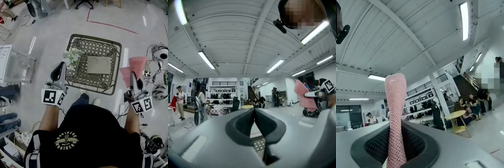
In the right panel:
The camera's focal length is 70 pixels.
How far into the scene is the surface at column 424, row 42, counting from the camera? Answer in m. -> 2.09
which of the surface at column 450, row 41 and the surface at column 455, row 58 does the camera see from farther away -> surface at column 455, row 58
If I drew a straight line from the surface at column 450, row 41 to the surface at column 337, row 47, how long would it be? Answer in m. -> 3.45
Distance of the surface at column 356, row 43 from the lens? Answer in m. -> 1.11
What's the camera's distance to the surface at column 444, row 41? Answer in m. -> 2.40
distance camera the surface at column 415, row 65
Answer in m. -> 3.13
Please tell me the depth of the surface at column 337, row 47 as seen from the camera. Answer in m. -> 0.83
